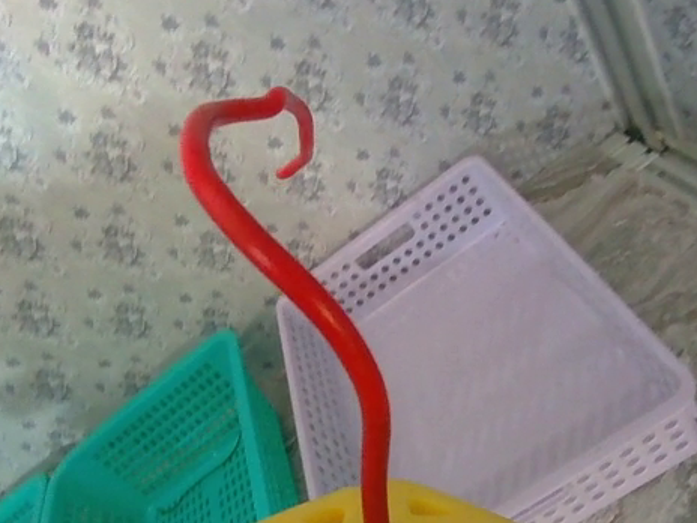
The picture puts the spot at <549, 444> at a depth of 16.5 inches.
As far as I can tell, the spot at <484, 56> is 21.8 inches from the camera.
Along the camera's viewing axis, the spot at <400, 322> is 23.6 inches out.
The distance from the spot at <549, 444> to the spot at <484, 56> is 13.9 inches.
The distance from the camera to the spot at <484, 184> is 22.8 inches.
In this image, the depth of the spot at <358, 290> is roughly 24.5 inches.
